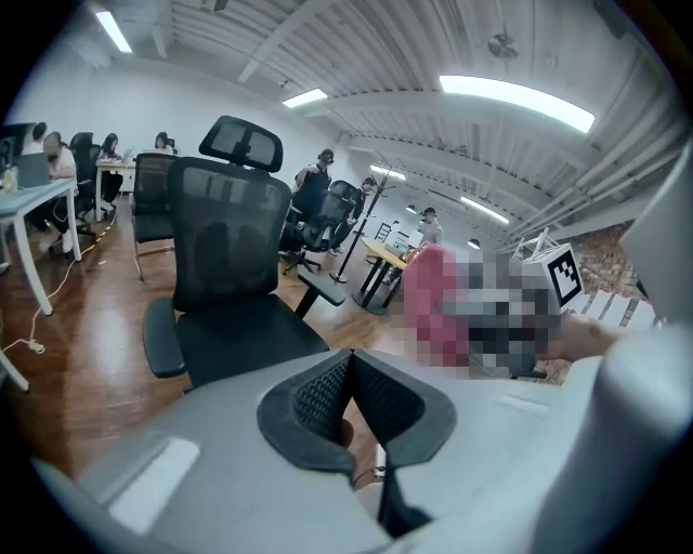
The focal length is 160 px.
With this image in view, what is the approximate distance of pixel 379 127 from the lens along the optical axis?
9.948 feet

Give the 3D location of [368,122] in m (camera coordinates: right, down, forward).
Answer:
(0.480, -3.580, 3.020)

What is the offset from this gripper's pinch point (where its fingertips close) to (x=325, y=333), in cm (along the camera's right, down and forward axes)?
(-21.2, 47.6, 129.4)

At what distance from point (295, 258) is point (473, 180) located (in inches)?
146.27

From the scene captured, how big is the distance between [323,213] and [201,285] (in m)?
1.401

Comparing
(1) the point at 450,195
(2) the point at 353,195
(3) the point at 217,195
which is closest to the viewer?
(3) the point at 217,195

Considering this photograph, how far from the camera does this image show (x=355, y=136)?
3979 millimetres

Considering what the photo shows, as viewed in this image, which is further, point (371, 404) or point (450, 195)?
point (450, 195)

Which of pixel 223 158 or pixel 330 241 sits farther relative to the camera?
pixel 330 241

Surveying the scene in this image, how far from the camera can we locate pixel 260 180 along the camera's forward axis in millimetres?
572

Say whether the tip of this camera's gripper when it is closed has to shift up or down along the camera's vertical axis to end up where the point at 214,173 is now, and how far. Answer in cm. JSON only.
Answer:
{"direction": "up", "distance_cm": 41.1}

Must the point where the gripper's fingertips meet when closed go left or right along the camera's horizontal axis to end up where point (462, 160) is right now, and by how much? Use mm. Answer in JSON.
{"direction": "right", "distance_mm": 2339}

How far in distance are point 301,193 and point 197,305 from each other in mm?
1790

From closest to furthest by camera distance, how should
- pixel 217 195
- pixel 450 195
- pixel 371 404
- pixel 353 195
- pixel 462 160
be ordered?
1. pixel 371 404
2. pixel 217 195
3. pixel 353 195
4. pixel 462 160
5. pixel 450 195

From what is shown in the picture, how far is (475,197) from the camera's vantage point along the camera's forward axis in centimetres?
365.2

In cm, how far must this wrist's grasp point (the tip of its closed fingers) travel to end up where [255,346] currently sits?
55.9

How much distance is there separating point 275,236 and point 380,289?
219.4cm

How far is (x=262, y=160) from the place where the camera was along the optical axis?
560 millimetres

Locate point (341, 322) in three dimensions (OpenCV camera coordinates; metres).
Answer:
(-0.067, 0.490, 1.612)

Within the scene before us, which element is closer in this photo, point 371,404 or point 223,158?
point 371,404

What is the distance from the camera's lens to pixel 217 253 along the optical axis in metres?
0.506

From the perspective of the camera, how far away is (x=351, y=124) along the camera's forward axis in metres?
3.406

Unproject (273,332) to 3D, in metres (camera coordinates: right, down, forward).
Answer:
(-0.293, 0.229, 0.590)

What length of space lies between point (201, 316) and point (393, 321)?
1.918 m

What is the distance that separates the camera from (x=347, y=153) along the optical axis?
4337mm

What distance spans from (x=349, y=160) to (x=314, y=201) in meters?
3.652

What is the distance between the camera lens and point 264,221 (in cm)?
63.2
